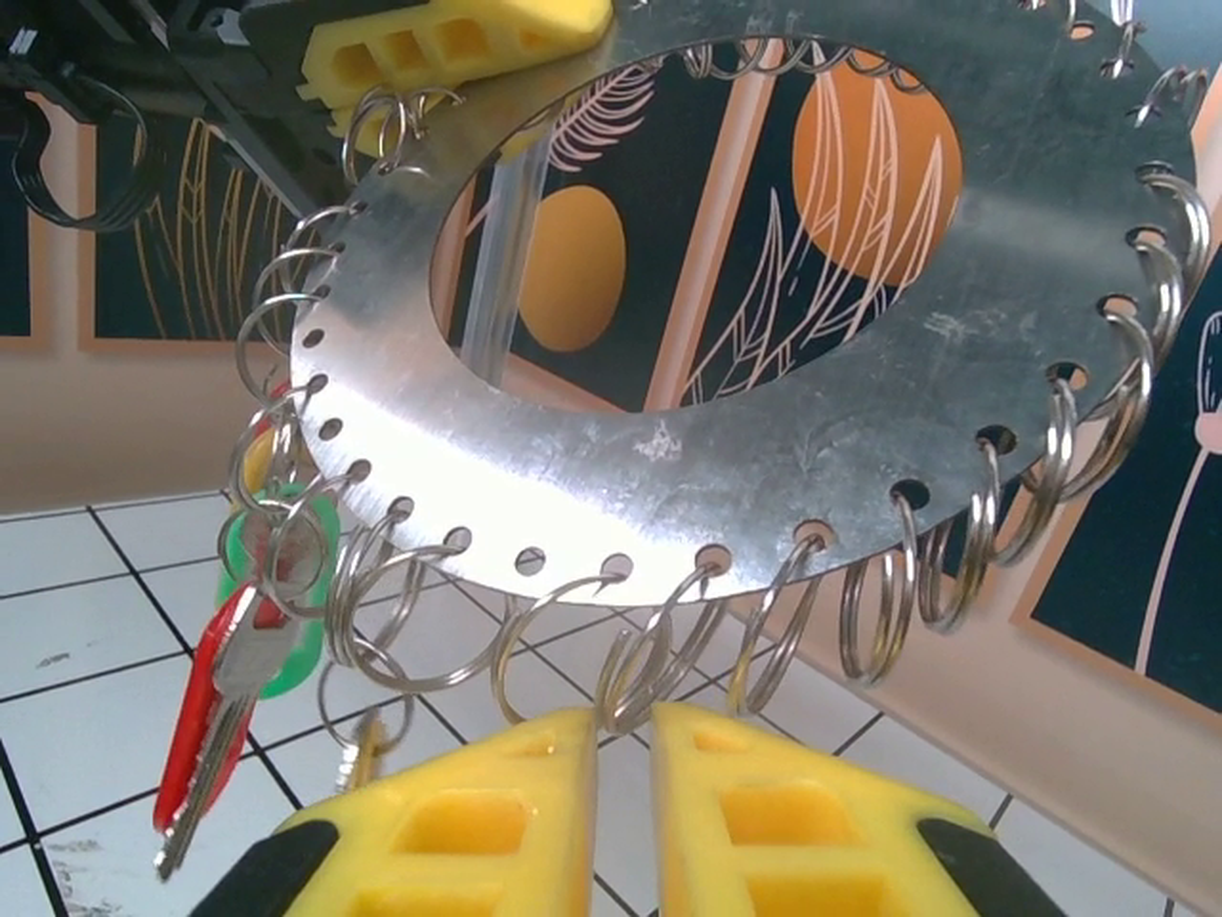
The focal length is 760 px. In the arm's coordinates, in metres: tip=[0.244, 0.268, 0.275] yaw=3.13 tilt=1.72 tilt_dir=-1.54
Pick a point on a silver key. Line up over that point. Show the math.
Silver key: pixel (252, 654)
Where the gripper would land: (627, 744)
Gap right in the image ≈ -0.059 m
Gap up in the image ≈ 0.031 m
Image right, in the arm's axes = (cos(yaw), sin(yaw)) = (cos(3.13), sin(3.13)) = (-1.000, 0.012)
Image up, in the arm's axes = (-sin(yaw), cos(yaw)) = (-0.012, -1.000)
Move = gap right × image right + gap up × image up = -0.059 × (-1.000, 0.012) + 0.031 × (-0.012, -1.000) = (0.059, -0.032) m
Target = tip + move = (0.244, 0.268) + (0.059, -0.032) = (0.303, 0.236) m
Distance to move = √(0.059² + (-0.032)²) = 0.067 m
Lined up before the move (within 0.02 m)? 0.067 ≥ 0.02, so no
